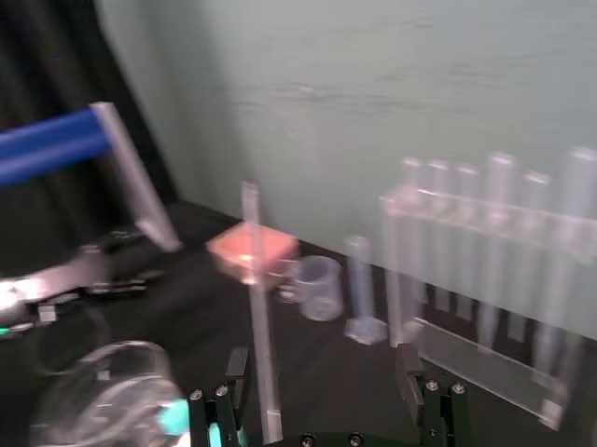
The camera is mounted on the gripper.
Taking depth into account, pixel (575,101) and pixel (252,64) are 684 mm apart.
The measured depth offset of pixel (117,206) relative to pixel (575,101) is 643 mm.
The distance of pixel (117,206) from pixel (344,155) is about 745 mm.
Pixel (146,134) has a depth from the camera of 976 mm.
